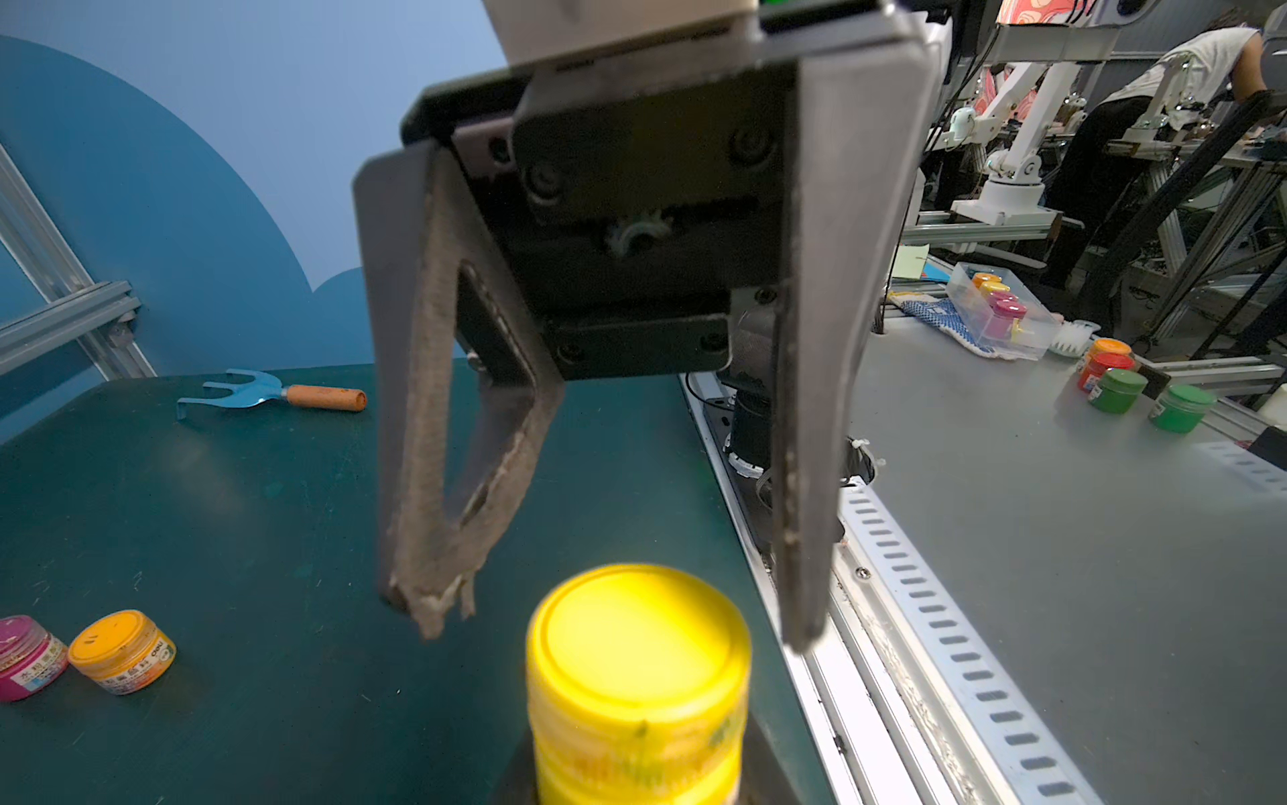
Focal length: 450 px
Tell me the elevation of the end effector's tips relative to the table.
6.7 inches
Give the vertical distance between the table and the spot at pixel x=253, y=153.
8.3 inches
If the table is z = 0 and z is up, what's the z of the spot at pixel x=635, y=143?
10.2 inches
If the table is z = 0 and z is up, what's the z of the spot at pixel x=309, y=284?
3.4 inches
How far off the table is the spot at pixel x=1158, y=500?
0.0 inches
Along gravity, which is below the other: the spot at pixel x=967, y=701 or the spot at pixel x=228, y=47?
the spot at pixel x=967, y=701
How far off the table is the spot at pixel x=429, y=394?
8.8 inches
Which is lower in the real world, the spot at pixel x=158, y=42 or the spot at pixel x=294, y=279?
the spot at pixel x=294, y=279
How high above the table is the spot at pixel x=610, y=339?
8.5 inches
